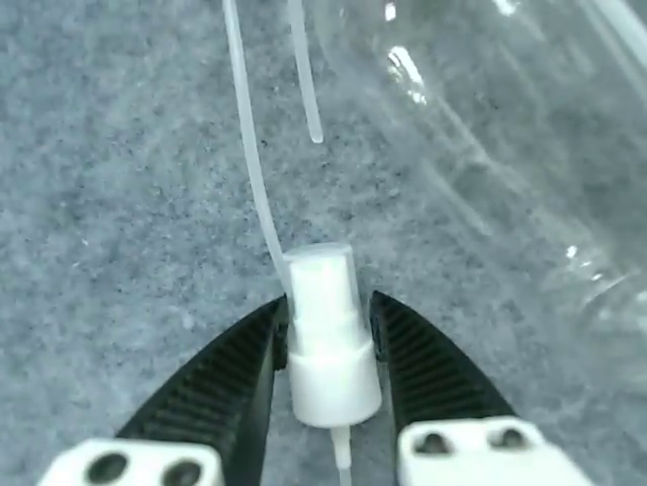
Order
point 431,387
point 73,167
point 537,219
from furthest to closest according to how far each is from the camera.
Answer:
point 73,167 > point 537,219 > point 431,387

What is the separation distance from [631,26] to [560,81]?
0.059ft

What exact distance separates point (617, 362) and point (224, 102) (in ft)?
0.39

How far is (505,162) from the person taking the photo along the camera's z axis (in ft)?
0.36

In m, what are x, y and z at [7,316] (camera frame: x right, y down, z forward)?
(-0.100, 0.023, 0.145)

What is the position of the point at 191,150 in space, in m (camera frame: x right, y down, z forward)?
(-0.036, -0.025, 0.123)

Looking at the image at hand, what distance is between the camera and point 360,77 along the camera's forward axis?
112 millimetres

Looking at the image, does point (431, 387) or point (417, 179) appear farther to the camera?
point (417, 179)

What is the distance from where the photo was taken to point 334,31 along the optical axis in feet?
0.36

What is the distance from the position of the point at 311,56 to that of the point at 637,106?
0.247ft

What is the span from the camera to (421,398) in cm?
8.6

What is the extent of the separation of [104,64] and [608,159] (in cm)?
12.9

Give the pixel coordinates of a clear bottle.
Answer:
(526, 152)

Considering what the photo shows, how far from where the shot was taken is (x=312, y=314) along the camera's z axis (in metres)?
0.11

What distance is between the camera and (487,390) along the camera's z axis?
88 millimetres

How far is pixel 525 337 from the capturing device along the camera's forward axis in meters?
0.11

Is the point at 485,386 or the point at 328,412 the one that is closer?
the point at 485,386

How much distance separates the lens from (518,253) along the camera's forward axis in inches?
4.39
